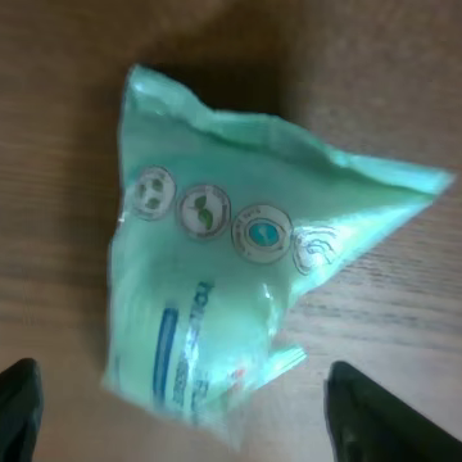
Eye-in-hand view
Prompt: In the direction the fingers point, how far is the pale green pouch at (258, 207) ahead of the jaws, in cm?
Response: That'd be 2.3 cm.

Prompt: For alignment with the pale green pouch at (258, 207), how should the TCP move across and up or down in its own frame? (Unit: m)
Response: To line the gripper up with the pale green pouch at (258, 207) in its own frame, it should move 0.019 m right and 0.034 m up.

